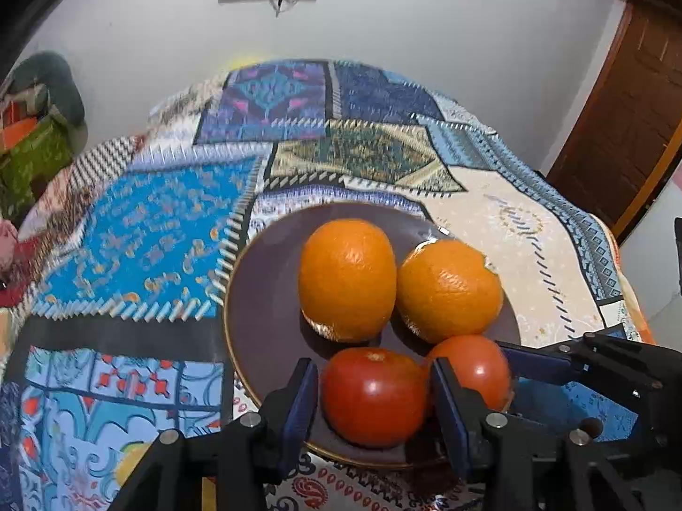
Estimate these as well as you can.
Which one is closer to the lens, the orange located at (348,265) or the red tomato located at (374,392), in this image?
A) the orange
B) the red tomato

B

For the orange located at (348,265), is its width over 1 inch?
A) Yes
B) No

A

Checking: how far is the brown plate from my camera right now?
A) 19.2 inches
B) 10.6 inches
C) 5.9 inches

C

